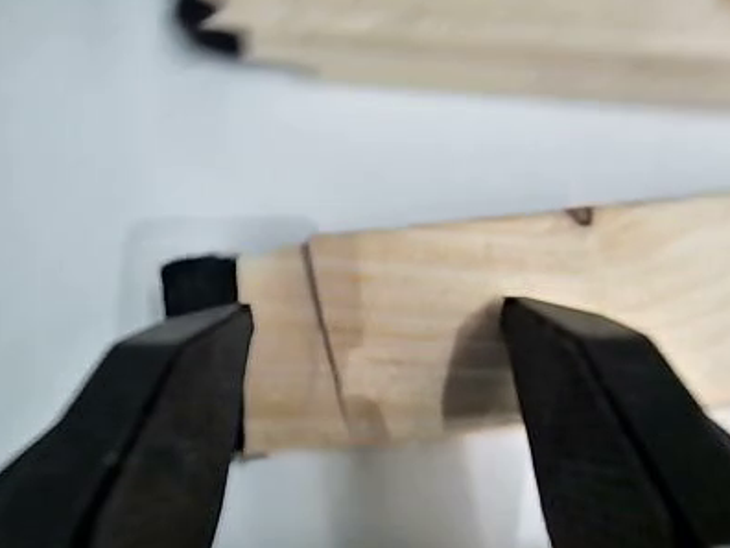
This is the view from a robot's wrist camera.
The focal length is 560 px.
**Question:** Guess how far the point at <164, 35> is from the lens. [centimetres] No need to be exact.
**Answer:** approximately 14 centimetres

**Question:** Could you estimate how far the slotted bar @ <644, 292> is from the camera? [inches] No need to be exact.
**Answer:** approximately 4 inches

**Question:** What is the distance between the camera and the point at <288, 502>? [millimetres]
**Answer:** approximately 97 millimetres

